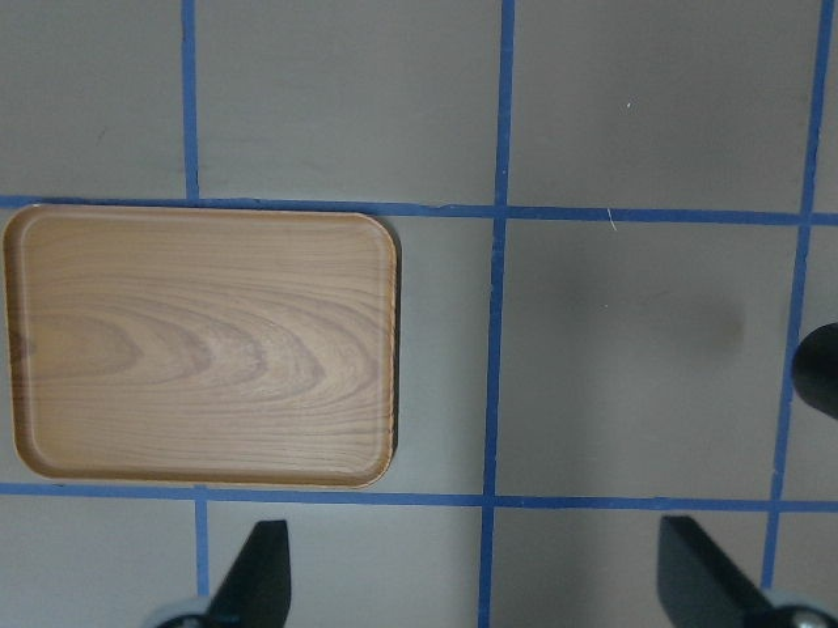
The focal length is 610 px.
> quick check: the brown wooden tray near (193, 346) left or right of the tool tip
Left.
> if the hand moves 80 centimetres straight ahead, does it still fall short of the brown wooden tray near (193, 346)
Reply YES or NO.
NO.
